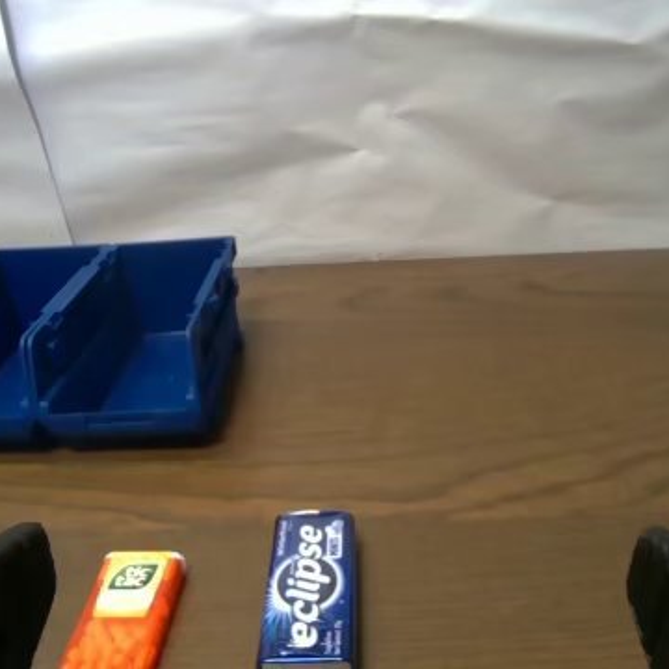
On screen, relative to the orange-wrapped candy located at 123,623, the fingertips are higher.
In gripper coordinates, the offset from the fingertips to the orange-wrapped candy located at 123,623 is 0.097 m left, 0.154 m down and 0.095 m forward.
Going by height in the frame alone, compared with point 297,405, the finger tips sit lower.
